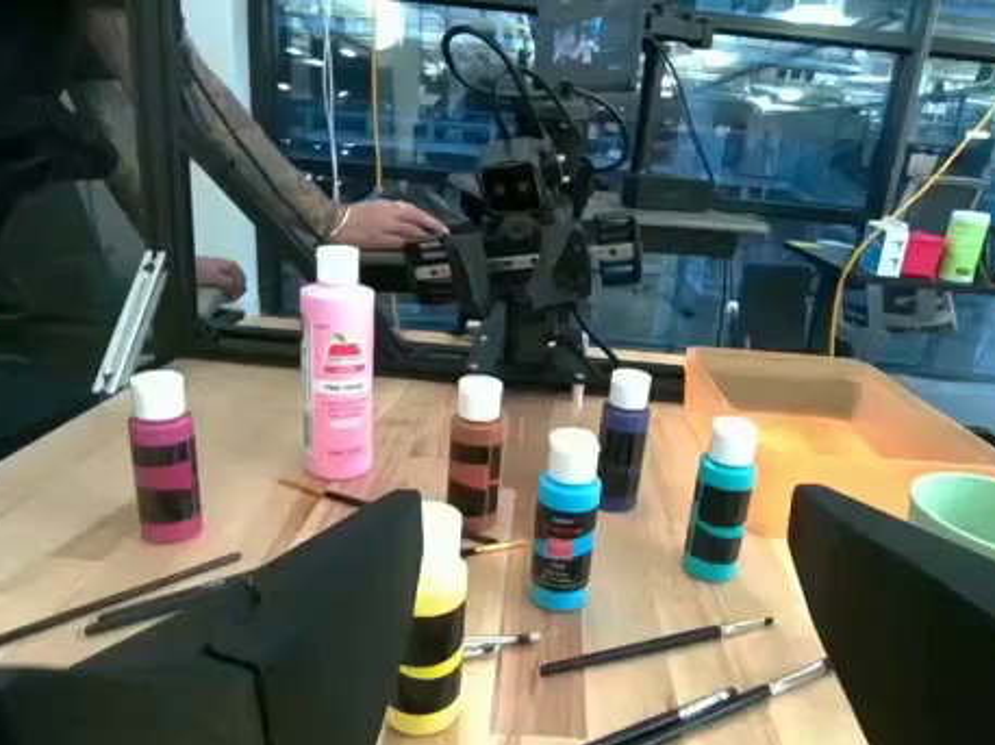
Suppose you tipped the photo onto its side so its top edge faced right. Which of the yellow bottle at (424, 706) or the small paint bottle at (570, 485) would sit nearer the right edge?
Answer: the small paint bottle
A person stands in front of the camera, facing it. Which of their hands, left or right, is nearer to the translucent orange plastic tray at (854, 435)?
Answer: left
If a gradient fades the image to black at its top edge, which of the tall pink bottle at (337, 300) or the small paint bottle at (570, 485) would be dimmed more?
Answer: the tall pink bottle
